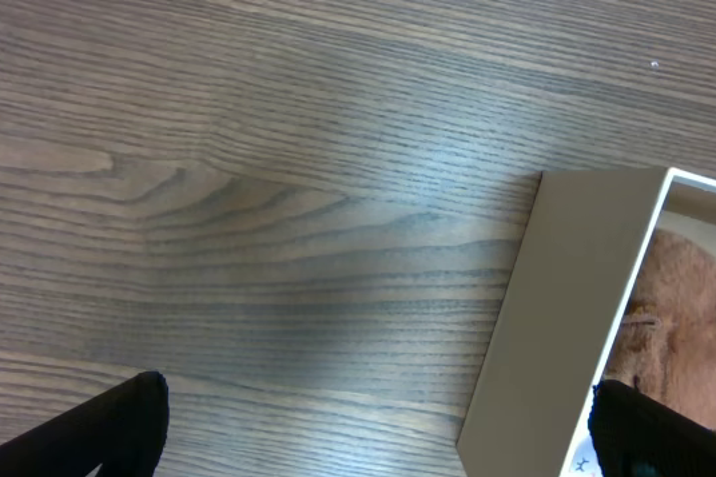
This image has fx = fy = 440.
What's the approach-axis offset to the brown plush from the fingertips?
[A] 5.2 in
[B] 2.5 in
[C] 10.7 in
[B]
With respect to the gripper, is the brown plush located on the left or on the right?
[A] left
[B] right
[B]
